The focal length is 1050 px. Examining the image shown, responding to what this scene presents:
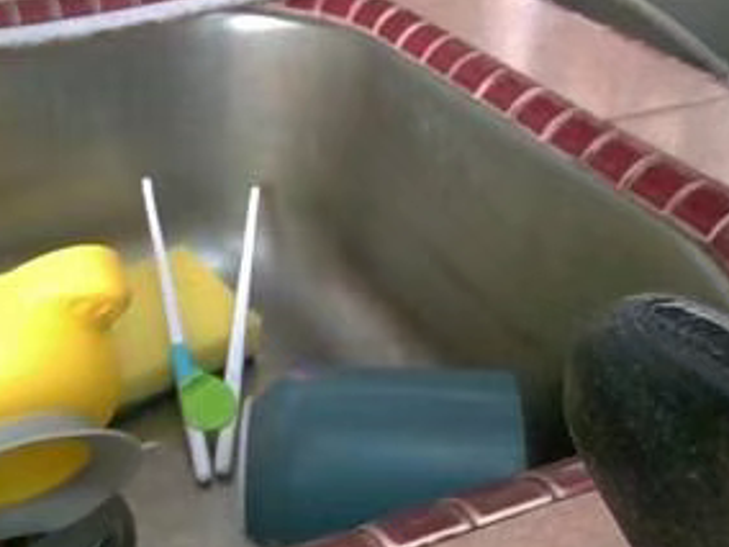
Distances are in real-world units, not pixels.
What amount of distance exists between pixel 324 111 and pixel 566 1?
160 millimetres

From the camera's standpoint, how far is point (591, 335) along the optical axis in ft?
0.345

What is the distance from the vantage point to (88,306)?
1.212ft

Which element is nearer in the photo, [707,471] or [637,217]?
[707,471]

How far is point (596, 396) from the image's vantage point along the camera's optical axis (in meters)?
0.102

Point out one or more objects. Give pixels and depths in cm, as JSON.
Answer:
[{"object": "small metal strainer", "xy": [34, 468], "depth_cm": 37.8}]

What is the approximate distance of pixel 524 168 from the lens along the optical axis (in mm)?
396

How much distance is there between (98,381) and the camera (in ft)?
1.261

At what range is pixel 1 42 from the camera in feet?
1.385

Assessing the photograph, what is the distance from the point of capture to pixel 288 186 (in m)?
0.515

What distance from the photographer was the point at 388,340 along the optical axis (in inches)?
19.15

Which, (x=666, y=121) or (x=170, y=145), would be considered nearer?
(x=666, y=121)

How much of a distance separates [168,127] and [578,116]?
7.91 inches

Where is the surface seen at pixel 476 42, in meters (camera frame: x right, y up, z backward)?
(0.045, 0.097, -0.440)

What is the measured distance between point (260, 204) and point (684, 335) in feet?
1.425

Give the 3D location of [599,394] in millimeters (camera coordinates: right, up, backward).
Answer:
(21, -11, -102)

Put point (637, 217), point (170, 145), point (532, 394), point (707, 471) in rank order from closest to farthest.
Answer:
point (707, 471), point (637, 217), point (532, 394), point (170, 145)

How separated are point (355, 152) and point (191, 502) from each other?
17.6 cm
